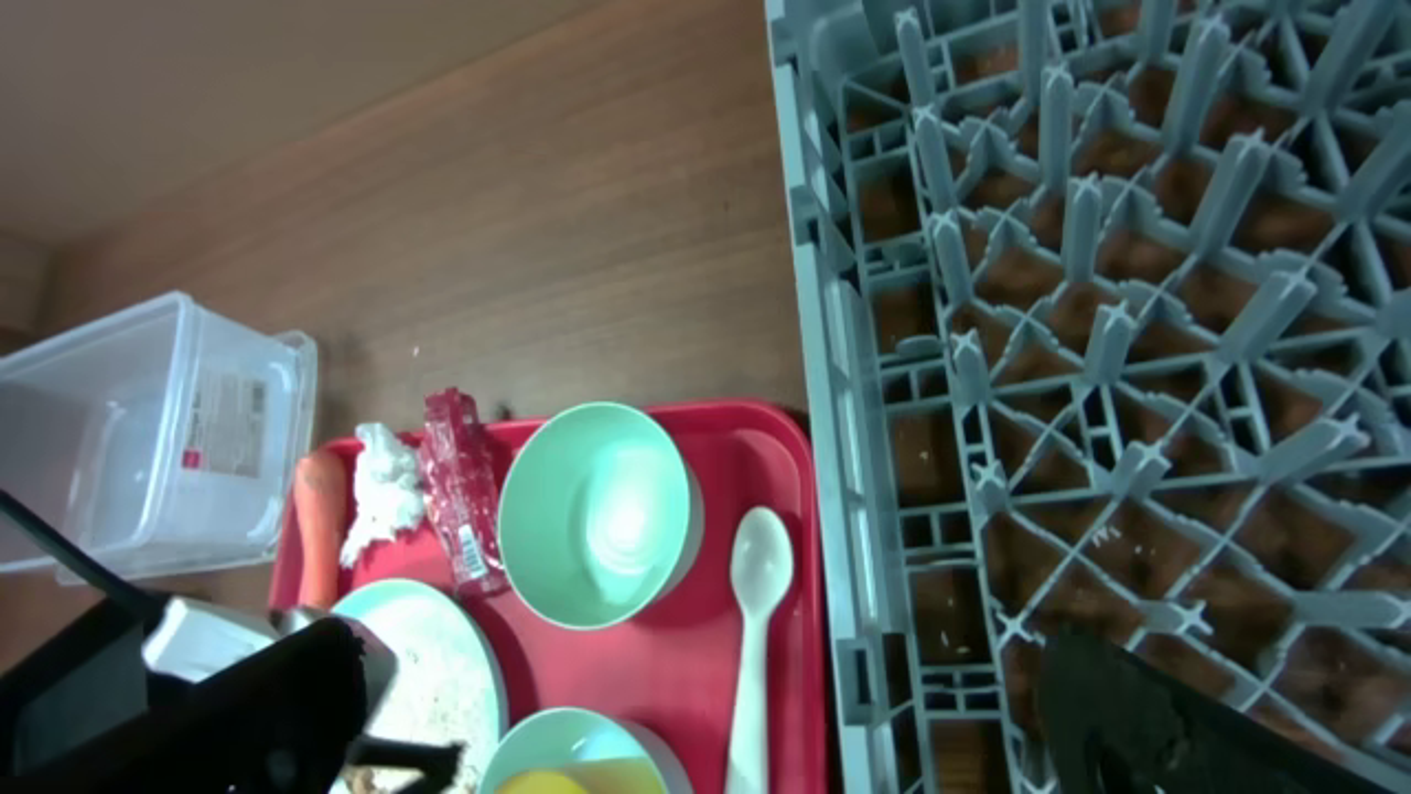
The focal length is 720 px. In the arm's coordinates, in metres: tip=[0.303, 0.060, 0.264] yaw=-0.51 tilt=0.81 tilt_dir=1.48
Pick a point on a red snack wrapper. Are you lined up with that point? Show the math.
Red snack wrapper: pixel (457, 473)
Where the gripper would land if it went straight down: (933, 626)
Offset right in the image ≈ -0.274 m
Offset up in the image ≈ 0.088 m
Image right, in the arm's axes = (cos(yaw), sin(yaw)) = (cos(-0.51), sin(-0.51)) = (0.873, -0.488)
Image up, in the arm's axes = (-sin(yaw), cos(yaw)) = (0.488, 0.873)
Move = offset right * image right + offset up * image up = -0.274 * (0.873, -0.488) + 0.088 * (0.488, 0.873) = (-0.196, 0.211) m
New position = tip + move = (0.303, 0.060) + (-0.196, 0.211) = (0.107, 0.271) m
Length of the move = sqrt((-0.196)^2 + 0.211^2) = 0.288 m
Lined up (within 0.02 m)? 0.288 >= 0.02, so no
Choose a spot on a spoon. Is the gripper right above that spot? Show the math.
Spoon: pixel (761, 559)
Where the gripper would land if it went straight down: (933, 626)
Offset right in the image ≈ -0.084 m
Offset up in the image ≈ 0.033 m
Image right, in the arm's axes = (cos(yaw), sin(yaw)) = (cos(-0.51), sin(-0.51)) = (0.873, -0.488)
Image up, in the arm's axes = (-sin(yaw), cos(yaw)) = (0.488, 0.873)
Move = offset right * image right + offset up * image up = -0.084 * (0.873, -0.488) + 0.033 * (0.488, 0.873) = (-0.057, 0.070) m
New position = tip + move = (0.303, 0.060) + (-0.057, 0.070) = (0.246, 0.130) m
Length of the move = sqrt((-0.057)^2 + 0.070^2) = 0.090 m
Lined up (within 0.02 m)? 0.090 >= 0.02, so no
